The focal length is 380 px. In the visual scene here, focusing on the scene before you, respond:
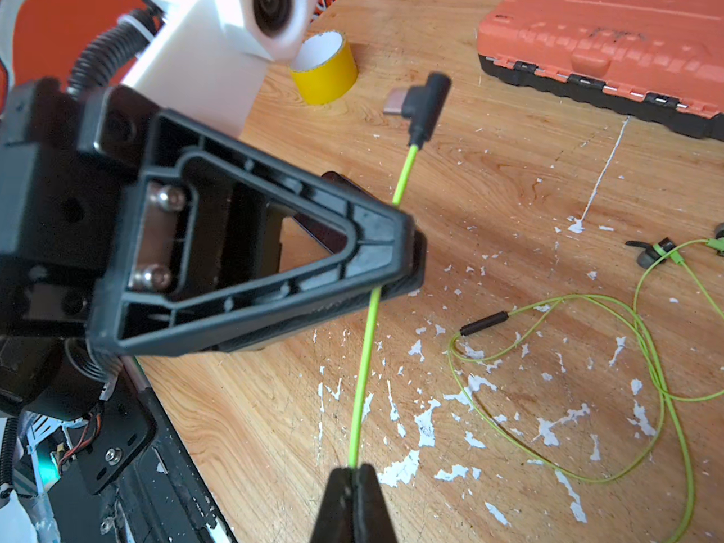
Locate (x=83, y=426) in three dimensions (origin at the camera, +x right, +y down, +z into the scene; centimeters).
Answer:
(-27.7, 14.3, 36.8)

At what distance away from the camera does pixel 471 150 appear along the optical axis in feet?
1.330

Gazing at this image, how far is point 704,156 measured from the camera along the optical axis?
0.315 meters

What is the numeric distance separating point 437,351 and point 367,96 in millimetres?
360

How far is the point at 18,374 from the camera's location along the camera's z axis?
0.301 meters

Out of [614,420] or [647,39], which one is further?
[647,39]

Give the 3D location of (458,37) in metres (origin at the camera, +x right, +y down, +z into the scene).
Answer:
(0.132, -0.300, 0.524)

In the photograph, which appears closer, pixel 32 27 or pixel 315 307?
pixel 315 307

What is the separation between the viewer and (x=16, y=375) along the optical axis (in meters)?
0.300

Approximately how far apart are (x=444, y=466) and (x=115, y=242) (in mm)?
236

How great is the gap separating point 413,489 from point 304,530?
0.083 m

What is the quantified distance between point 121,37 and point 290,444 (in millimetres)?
270

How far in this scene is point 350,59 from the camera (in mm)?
529

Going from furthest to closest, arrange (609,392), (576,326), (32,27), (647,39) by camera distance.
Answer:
(32,27) > (647,39) > (576,326) > (609,392)

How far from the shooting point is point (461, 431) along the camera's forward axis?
0.876 feet

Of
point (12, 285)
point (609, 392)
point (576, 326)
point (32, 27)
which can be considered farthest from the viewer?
point (32, 27)

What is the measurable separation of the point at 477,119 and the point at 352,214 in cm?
37.3

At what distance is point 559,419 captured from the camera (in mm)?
252

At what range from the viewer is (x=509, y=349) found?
0.285 m

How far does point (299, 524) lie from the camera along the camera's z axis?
0.886ft

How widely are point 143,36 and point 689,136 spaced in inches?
16.11

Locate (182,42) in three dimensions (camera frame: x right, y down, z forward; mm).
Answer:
(-61, -72, 127)
